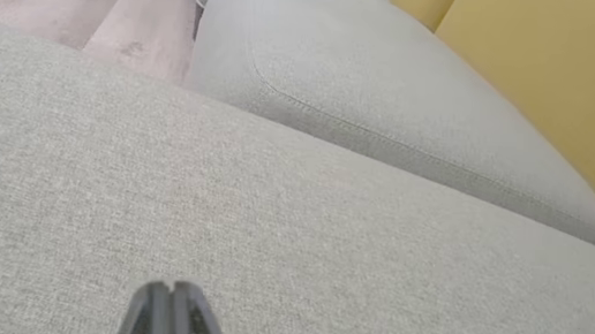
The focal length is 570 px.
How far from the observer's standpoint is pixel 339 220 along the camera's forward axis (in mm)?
322

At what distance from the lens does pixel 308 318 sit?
234mm

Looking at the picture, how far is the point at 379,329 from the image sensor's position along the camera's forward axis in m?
0.251

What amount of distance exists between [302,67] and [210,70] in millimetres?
216

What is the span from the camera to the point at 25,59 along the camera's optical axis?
335 millimetres

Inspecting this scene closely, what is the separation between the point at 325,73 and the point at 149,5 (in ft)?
4.789

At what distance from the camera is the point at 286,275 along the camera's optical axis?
0.827ft

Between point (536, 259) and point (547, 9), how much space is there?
1.021 metres

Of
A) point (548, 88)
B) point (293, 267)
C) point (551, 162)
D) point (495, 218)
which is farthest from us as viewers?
point (548, 88)

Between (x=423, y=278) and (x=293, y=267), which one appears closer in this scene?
(x=293, y=267)

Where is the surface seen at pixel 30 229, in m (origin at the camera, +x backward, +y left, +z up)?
(-0.199, 0.100, -0.022)

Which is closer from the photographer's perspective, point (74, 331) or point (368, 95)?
point (74, 331)

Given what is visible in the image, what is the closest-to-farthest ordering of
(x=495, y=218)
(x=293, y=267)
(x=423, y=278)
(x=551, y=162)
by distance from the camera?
(x=293, y=267), (x=423, y=278), (x=495, y=218), (x=551, y=162)

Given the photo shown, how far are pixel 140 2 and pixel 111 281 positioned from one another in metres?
1.942

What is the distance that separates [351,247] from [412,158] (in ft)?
1.396

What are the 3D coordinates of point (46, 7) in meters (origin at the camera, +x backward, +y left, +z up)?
(-1.537, 0.691, 0.453)

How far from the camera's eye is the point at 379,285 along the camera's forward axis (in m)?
0.282

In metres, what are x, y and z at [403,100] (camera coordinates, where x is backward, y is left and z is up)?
(-0.761, -0.124, 0.078)

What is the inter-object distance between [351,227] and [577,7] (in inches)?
42.15

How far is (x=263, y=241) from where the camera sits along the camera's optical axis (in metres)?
0.266

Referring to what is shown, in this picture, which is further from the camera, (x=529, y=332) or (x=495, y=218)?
(x=495, y=218)

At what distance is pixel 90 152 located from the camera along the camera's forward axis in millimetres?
264

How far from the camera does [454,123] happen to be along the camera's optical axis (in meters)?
0.785
